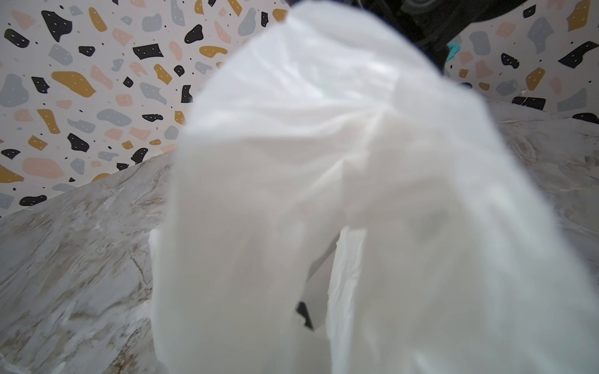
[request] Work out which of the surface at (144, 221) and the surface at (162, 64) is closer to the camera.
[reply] the surface at (144, 221)
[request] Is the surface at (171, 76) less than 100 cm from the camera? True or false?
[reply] true
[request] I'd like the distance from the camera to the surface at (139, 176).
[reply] 49.6 cm
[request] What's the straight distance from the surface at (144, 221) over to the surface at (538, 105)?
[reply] 83.8 cm
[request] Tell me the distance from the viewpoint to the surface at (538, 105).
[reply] 45.3 cm
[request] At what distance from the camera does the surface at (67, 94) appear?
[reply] 44.3 cm
